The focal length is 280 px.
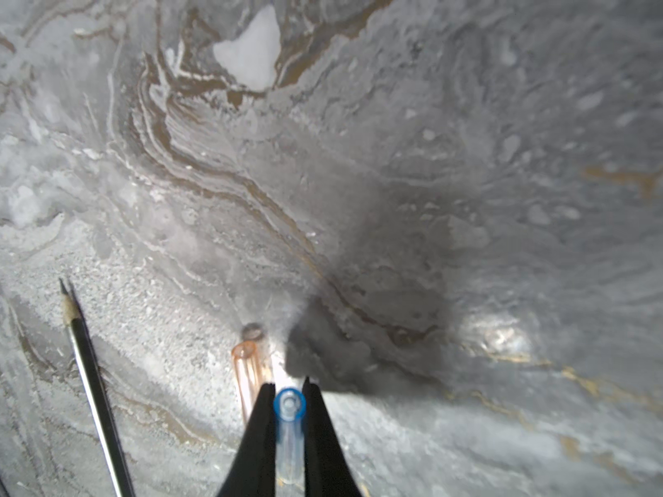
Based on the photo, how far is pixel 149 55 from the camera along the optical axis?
8.3cm

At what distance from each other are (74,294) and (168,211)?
7.5 cm

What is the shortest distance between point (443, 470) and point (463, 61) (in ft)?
0.375

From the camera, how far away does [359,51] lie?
0.072 meters

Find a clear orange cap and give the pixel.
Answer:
(249,374)

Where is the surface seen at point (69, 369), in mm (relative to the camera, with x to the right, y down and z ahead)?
(-142, 62, 135)

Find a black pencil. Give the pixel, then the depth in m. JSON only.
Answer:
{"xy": [95, 386], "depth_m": 0.127}

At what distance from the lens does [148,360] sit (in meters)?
0.119

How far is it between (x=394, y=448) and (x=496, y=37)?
115 millimetres

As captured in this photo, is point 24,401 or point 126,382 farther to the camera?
point 24,401

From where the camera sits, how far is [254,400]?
0.108 metres

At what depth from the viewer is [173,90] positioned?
8.4 cm

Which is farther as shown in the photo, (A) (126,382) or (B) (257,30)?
(A) (126,382)

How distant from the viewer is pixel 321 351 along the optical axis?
0.097m

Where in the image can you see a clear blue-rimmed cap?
(288, 407)

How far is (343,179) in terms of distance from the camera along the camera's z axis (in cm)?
8.1

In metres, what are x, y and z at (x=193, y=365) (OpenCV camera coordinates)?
(-0.060, 0.047, 0.113)

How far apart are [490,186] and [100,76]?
5.06 inches

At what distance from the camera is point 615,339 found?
7.9 centimetres
